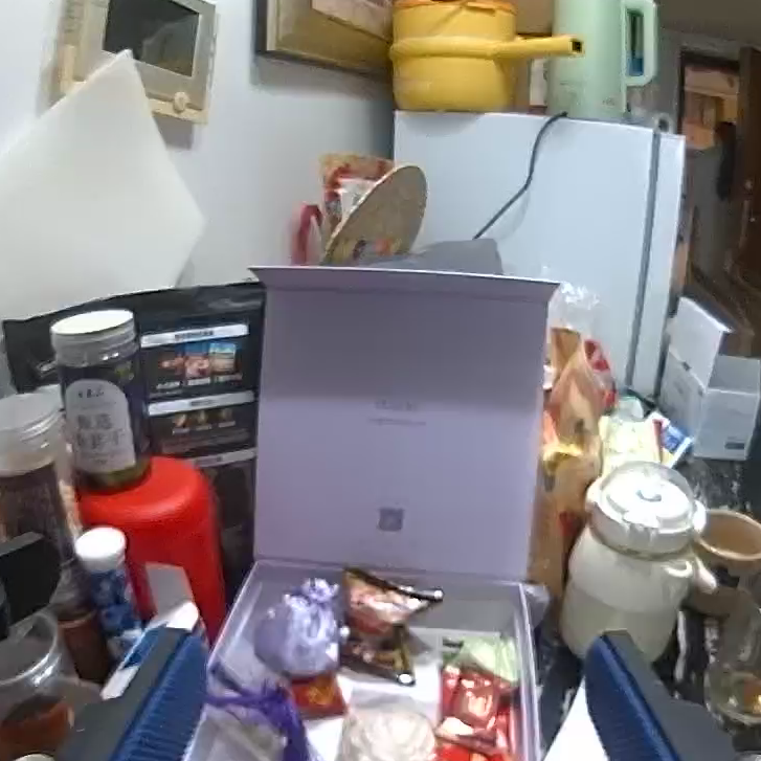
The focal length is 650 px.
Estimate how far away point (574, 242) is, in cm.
101.9
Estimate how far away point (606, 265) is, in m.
1.018
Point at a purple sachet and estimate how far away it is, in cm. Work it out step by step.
Location: (295, 639)
Endpoints: (254, 632), (341, 626)
Span in pixels = sqrt((341 - 254)**2 + (632 - 626)**2) = 87 px
Real span ~ 6.2 cm
Distance from the camera = focal length * real span / span in pixels = 650 * 6.2 / 87 = 46.3 cm
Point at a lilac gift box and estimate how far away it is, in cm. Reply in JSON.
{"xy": [400, 388], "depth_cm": 49.5}
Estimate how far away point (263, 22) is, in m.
0.723
